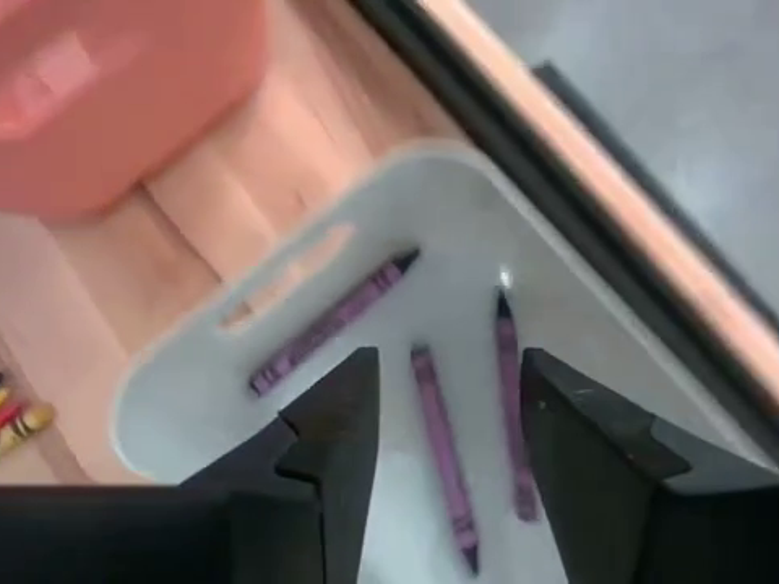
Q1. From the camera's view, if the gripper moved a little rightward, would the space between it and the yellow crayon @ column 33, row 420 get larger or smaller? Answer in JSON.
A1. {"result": "larger"}

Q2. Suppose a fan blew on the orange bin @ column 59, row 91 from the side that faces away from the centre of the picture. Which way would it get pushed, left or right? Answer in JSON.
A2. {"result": "right"}

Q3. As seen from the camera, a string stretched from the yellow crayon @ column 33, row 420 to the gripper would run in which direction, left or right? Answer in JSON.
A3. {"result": "right"}

